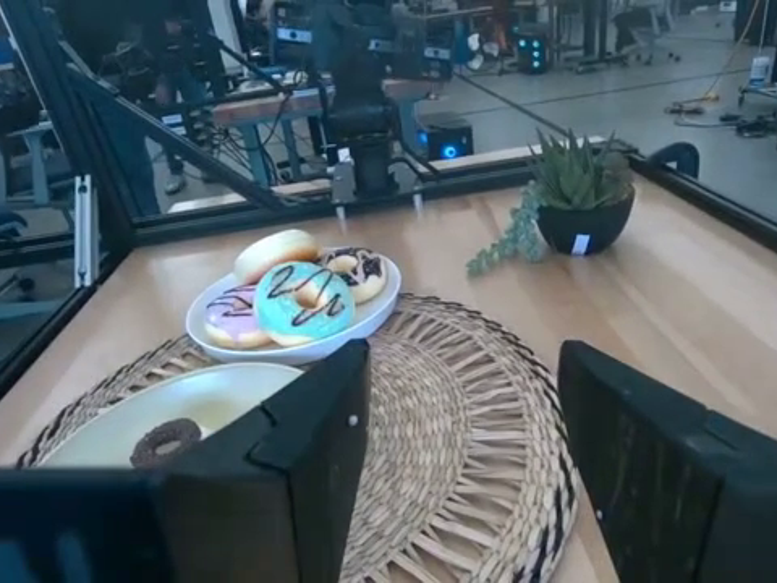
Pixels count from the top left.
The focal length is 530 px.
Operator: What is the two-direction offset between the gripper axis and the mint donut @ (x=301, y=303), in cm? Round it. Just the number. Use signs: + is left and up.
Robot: [+10, -10]
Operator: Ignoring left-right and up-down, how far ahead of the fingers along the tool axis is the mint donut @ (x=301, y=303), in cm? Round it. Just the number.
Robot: 30
